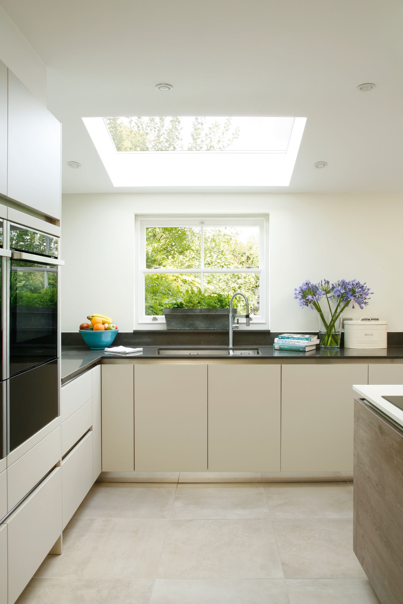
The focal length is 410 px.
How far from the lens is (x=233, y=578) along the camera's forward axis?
6.18 feet

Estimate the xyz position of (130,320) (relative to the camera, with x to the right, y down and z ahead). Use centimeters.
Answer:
(-60, 15, 347)

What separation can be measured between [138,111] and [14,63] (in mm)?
819

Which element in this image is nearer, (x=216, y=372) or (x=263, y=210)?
(x=216, y=372)

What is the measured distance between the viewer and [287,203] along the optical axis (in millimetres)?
3469

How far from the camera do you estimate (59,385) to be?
78.1 inches

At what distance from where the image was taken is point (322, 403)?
9.29 ft

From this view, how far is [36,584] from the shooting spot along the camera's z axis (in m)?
1.83

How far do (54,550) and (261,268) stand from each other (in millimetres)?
2544

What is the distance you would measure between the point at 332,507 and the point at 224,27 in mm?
2692

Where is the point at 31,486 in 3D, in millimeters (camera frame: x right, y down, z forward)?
(-703, 764, 1686)

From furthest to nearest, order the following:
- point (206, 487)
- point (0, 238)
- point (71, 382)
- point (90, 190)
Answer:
point (90, 190), point (206, 487), point (71, 382), point (0, 238)

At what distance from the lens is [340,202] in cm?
346

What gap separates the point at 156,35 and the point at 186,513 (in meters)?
2.57

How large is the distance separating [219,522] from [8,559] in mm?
1254

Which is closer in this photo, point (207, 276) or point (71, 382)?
point (71, 382)

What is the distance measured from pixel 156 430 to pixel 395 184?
2.69m

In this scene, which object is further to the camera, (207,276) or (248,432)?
(207,276)

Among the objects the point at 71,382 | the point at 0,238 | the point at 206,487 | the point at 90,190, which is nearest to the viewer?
the point at 0,238

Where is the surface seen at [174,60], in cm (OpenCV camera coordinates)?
(-13, -119, 200)

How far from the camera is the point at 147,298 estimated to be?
3639mm

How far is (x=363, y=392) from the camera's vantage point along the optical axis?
176 cm

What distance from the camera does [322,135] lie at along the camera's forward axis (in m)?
2.73
